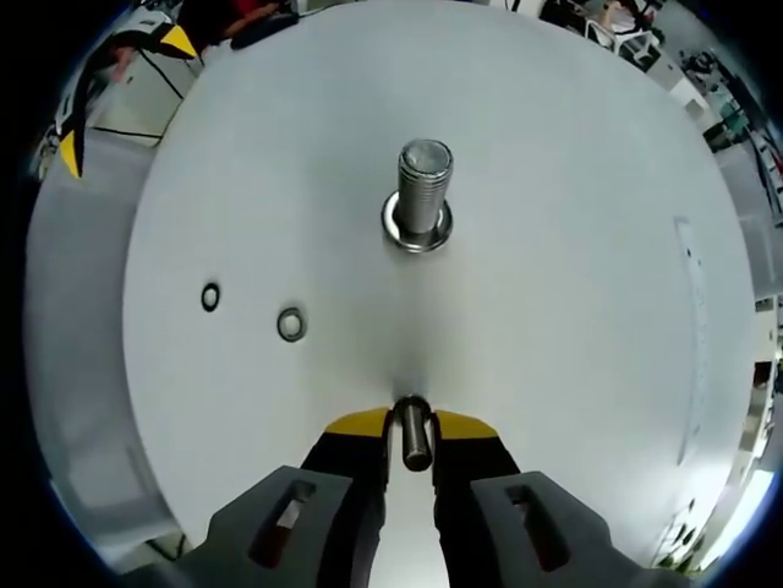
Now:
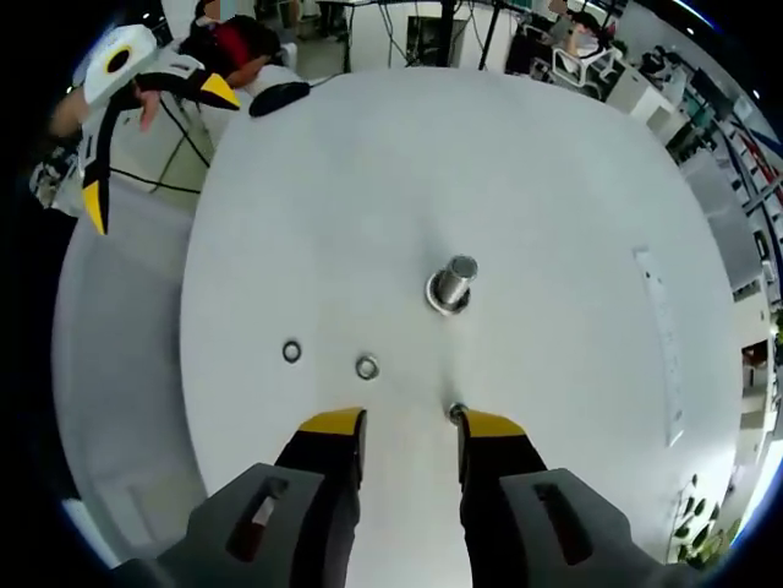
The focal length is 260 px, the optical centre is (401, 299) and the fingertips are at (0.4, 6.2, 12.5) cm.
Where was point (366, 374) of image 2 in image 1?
[290, 333]
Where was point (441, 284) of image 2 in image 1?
[402, 203]
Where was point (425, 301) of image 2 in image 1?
[385, 234]
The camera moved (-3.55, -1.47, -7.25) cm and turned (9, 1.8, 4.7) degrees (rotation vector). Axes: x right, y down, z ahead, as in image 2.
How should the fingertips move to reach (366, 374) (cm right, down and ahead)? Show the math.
Match in image 1: (290, 333)
Lens distortion: small
Without the rotation = (290, 333) rotated by (-9, -1.8, -4.7) degrees = (281, 387)
Shift in x = 281 - 366 = -85 px
Pixels from centre = 281 - 401 = -120 px
Depth = (focal length * move right - pixels from centre * move ahead) / shift = (260 * (-3.55) - (-120) * (-7.25)) / (-85) = (-923 - 870) / (-85) = -1793 / (-85) = 21.1 cm
Right of the camera: about -2.9 cm
Down from the camera: about 6.3 cm
From the fingertips = (right, down, depth) - fingertips = (-2.9, 6.3, 21.1) - (0.4, 6.2, 12.5) = (-3.3, 0.1, 8.6) cm
Between the fingers? no
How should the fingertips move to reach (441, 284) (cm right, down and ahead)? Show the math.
Match in image 1: (402, 203)
Lens distortion: small
Without the rotation = (402, 203) rotated by (-9, -1.8, -4.7) degrees = (388, 248)
Shift in x = 388 - 441 = -53 px
Pixels from centre = 388 - 401 = -13 px
Depth = (focal length * move right - pixels from centre * move ahead) / shift = (260 * (-3.55) - (-13) * (-7.25)) / (-53) = (-923 - 94.25) / (-53) = -1017.25 / (-53) = 19.2 cm
Right of the camera = (x - centre x) * depth / focal length = (441 - 401) * 19.2 / 260 = 3.0 cm
Down from the camera = (y - centre y) * depth / focal length = (284 - 299) * 19.2 / 260 = -1.1 cm
From the fingertips = (right, down, depth) - fingertips = (3.0, -1.1, 19.2) - (0.4, 6.2, 12.5) = (2.6, -7.3, 6.7) cm
Between the fingers? no
